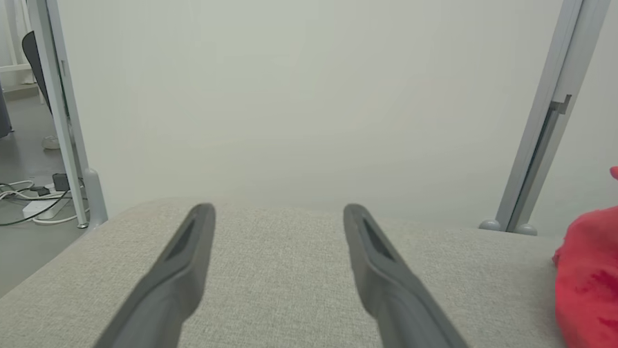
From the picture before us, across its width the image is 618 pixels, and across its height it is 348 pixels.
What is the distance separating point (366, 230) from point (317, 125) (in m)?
0.625

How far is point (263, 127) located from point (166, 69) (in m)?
0.241

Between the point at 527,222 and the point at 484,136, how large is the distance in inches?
8.34

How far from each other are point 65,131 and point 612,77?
47.28 inches

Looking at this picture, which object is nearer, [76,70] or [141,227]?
[141,227]

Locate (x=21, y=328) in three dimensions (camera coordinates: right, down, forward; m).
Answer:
(-0.232, 0.125, 0.249)

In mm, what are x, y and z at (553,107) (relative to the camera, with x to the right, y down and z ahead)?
(444, -120, 634)

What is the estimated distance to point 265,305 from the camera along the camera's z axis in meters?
0.279

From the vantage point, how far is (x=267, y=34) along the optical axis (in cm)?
65.5

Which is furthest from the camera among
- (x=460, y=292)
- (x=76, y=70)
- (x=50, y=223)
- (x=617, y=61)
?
(x=50, y=223)

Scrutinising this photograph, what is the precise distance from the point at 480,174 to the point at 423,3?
337mm

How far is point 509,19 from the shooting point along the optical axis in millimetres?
585

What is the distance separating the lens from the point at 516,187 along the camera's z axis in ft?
2.260

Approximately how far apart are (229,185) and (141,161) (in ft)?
0.762

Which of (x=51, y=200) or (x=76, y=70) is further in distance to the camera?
(x=51, y=200)

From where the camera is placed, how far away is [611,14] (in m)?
0.560

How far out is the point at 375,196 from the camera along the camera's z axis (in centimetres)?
74.0

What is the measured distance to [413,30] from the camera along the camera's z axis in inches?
24.18

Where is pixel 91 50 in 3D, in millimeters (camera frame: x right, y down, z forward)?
(-475, -272, 722)

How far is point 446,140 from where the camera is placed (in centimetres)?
67.3

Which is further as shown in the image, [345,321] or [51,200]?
[51,200]

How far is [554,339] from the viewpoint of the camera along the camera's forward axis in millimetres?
259

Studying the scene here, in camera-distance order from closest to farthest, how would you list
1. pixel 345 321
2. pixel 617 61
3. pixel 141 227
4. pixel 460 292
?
pixel 345 321
pixel 460 292
pixel 141 227
pixel 617 61
